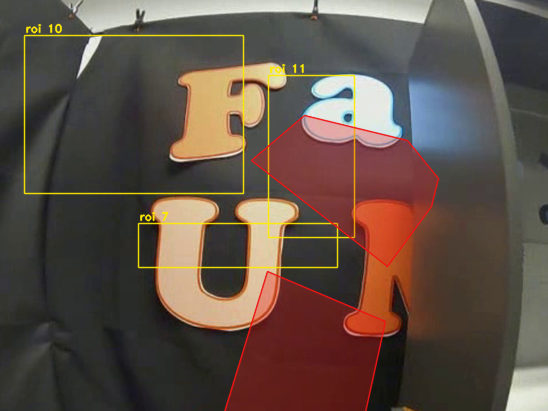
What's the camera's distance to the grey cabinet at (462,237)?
0.373 metres
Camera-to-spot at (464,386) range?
0.293 metres
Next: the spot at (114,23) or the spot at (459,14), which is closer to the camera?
the spot at (459,14)
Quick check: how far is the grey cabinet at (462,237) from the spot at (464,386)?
0.188 metres
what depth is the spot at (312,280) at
0.714 metres
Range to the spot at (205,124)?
0.863 metres
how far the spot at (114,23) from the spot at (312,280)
1.173 metres
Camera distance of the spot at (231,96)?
0.886 metres
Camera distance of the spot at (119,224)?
0.829 metres
